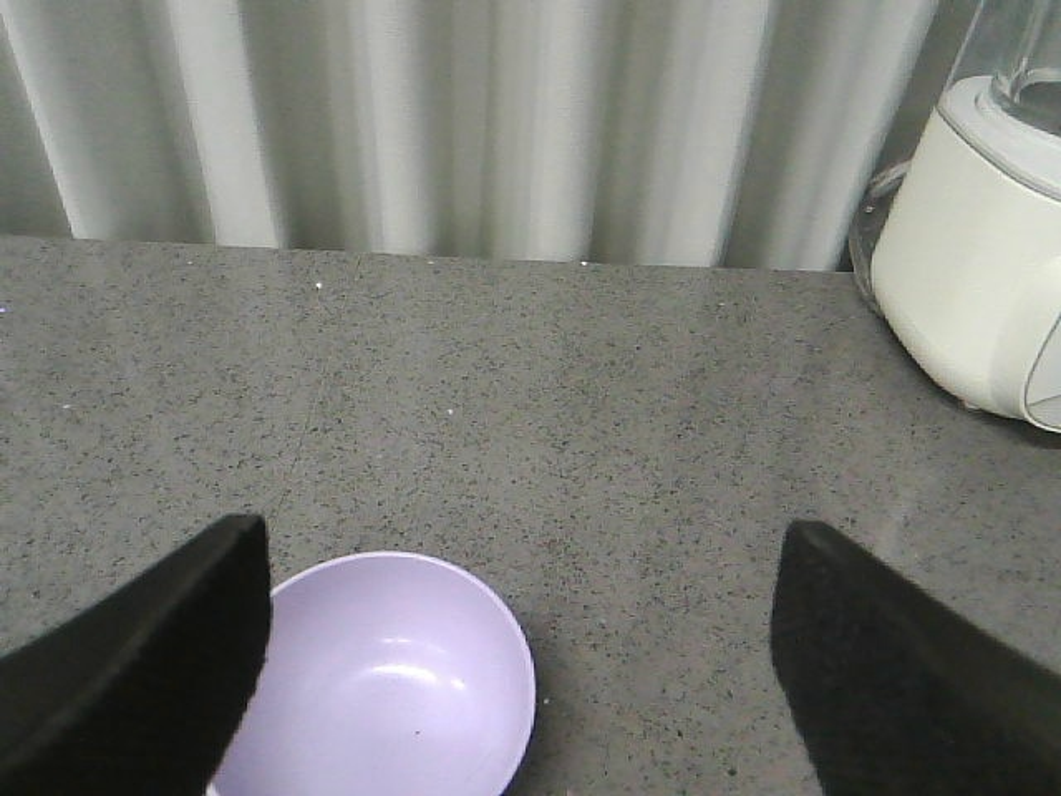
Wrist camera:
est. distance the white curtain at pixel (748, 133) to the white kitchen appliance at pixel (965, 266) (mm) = 197
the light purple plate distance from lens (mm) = 384
